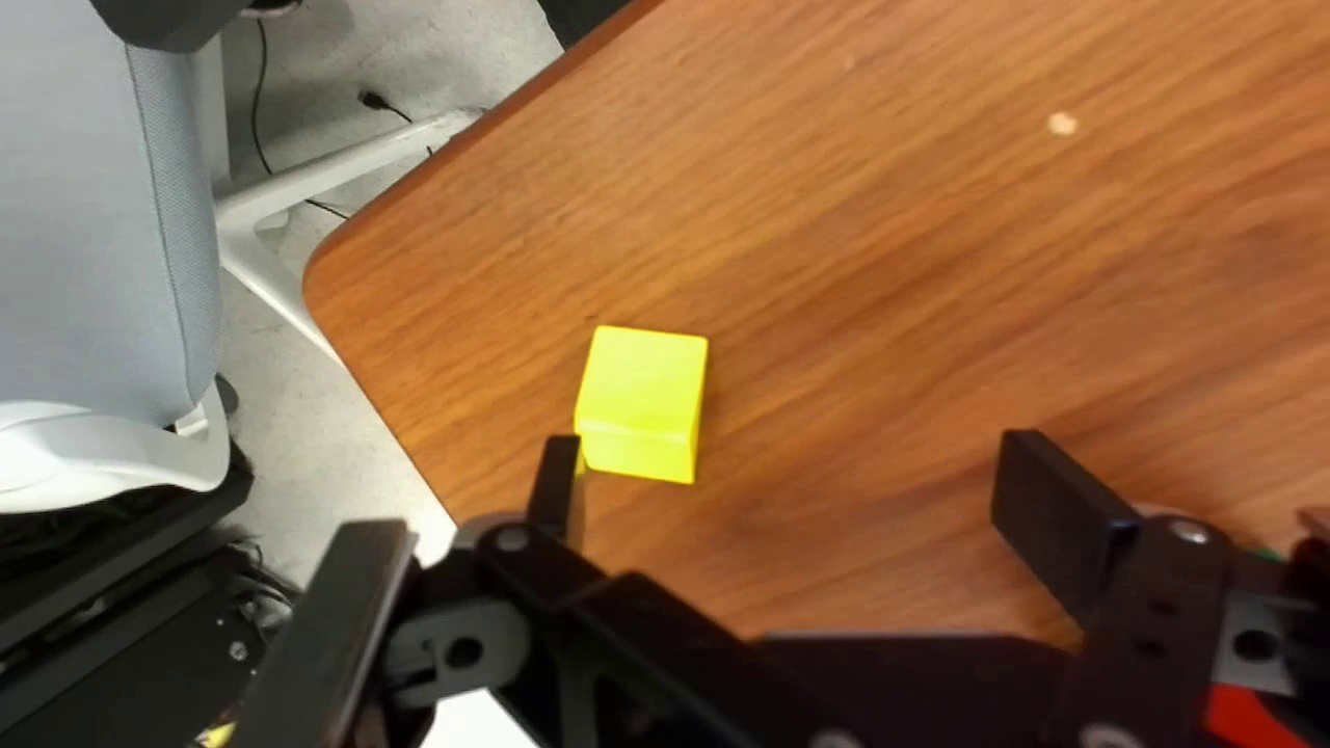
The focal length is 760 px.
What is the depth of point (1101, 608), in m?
0.091
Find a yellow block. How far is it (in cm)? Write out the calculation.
Position in the image: (643, 405)
Endpoints: (630, 476), (647, 331)
Apparent size = sqrt((647 - 630)^2 + (476 - 331)^2) = 146 px
Physical size: about 3.7 cm
Depth = focal length * physical size / apparent size = 760 * 3.7 / 146 = 19.3 cm
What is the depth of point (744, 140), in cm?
18.0
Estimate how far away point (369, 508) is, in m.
1.116
